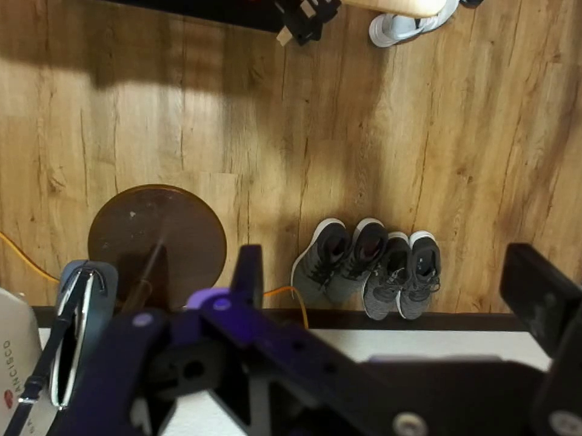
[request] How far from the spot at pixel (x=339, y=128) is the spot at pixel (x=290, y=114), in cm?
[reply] Best guess: 15.6 cm.
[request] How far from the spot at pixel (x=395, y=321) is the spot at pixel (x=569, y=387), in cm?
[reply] Best guess: 148.7 cm.
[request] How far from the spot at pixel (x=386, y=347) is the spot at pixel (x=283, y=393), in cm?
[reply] Best guess: 135.2 cm.
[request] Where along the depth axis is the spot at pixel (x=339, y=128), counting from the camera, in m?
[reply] Roughly 1.346 m from the viewpoint.
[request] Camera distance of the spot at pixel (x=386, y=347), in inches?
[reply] About 53.7 in.
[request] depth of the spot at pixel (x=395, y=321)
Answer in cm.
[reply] I'd estimate 149.6 cm.
